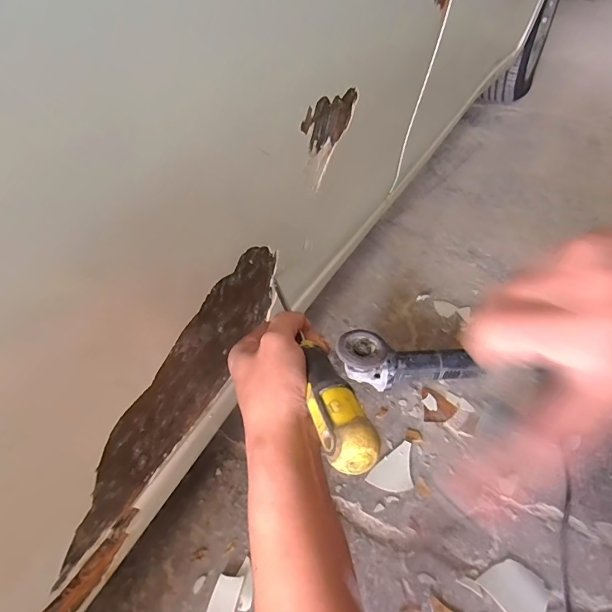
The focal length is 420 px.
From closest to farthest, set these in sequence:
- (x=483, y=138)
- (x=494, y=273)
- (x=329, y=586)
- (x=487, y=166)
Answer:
(x=329, y=586)
(x=494, y=273)
(x=487, y=166)
(x=483, y=138)

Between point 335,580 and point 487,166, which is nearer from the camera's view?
point 335,580

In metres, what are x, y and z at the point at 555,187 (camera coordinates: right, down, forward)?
(0.773, -0.366, 1.293)

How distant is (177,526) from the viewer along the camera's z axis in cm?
62.6

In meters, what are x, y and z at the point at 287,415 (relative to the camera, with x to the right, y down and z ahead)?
(-0.012, 0.070, 0.269)

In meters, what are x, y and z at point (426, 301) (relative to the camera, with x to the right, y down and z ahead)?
(0.277, -0.010, 0.959)

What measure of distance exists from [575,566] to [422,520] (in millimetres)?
210

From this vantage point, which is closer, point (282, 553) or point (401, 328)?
point (282, 553)

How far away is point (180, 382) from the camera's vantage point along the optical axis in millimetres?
342

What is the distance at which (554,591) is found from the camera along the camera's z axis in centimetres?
55.8

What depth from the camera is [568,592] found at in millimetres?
559

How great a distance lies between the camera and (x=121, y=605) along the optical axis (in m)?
0.557

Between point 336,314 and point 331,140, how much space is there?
1.829 ft

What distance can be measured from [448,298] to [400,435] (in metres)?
0.382

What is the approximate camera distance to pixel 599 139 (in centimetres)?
157.1

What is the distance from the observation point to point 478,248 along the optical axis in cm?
109.7

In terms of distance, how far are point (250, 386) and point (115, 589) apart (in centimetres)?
48.7

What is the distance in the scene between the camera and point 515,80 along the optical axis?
5.491ft

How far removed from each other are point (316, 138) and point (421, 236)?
2.697 feet

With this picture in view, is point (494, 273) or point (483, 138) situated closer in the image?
point (494, 273)

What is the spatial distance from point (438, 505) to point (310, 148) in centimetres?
55.2

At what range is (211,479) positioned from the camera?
0.678 m

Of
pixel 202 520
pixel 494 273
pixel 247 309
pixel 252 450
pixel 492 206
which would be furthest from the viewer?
pixel 492 206
